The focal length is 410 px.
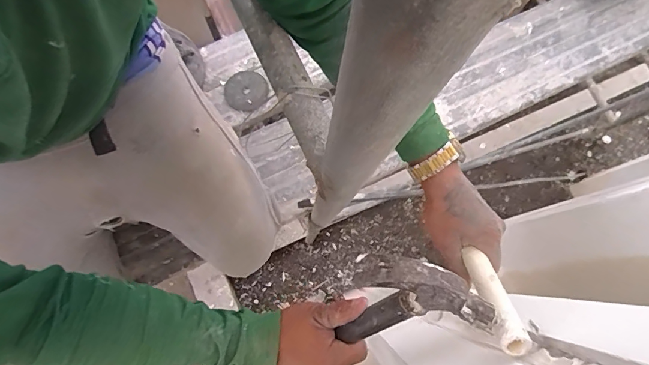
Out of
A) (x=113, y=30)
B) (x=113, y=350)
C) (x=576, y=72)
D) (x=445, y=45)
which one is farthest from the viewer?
(x=576, y=72)

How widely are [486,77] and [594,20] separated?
0.316m

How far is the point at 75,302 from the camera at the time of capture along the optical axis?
1.318 ft

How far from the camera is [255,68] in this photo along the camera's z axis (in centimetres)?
90.7

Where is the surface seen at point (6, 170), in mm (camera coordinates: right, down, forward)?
(-408, -16, 520)

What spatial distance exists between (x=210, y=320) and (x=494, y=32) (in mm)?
897

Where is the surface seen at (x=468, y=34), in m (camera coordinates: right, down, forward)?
(0.036, -0.037, 0.102)

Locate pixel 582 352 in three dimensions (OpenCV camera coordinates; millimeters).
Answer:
(210, 138, 330)

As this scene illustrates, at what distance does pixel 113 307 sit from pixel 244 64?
63.4 cm

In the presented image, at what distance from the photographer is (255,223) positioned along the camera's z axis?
0.682 m

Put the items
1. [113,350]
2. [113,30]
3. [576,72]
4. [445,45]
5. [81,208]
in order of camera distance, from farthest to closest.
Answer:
[576,72]
[81,208]
[113,350]
[113,30]
[445,45]

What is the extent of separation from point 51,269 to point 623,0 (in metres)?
1.269

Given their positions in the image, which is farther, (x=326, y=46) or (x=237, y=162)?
(x=237, y=162)

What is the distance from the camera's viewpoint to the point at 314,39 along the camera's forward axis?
426 mm

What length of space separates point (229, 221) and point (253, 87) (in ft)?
1.171

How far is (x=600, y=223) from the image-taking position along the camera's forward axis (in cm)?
115.0

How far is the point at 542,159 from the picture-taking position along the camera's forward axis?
2.544 metres

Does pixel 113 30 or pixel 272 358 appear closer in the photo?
pixel 113 30

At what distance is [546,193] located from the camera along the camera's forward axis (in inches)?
99.60

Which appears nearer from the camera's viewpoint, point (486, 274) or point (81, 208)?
point (486, 274)

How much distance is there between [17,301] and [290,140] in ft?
1.943

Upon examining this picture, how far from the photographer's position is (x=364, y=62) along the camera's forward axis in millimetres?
130

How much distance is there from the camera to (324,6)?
16.02 inches
